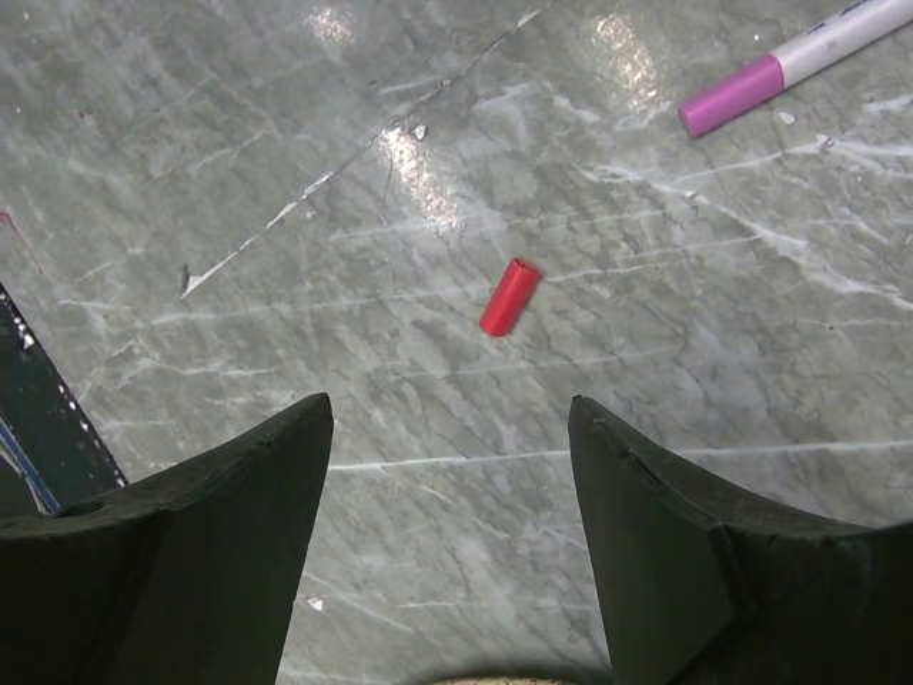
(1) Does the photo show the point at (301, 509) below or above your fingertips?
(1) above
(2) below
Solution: (2) below
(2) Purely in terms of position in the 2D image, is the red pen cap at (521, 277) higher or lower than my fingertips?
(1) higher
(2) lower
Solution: (1) higher
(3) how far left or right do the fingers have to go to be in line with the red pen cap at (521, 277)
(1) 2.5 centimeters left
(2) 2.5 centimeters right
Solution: (2) 2.5 centimeters right
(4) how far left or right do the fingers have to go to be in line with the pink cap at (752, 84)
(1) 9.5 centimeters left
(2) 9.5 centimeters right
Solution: (2) 9.5 centimeters right
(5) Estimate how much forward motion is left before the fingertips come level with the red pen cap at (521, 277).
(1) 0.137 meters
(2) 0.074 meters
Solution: (2) 0.074 meters
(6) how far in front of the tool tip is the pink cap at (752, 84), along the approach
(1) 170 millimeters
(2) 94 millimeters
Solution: (2) 94 millimeters
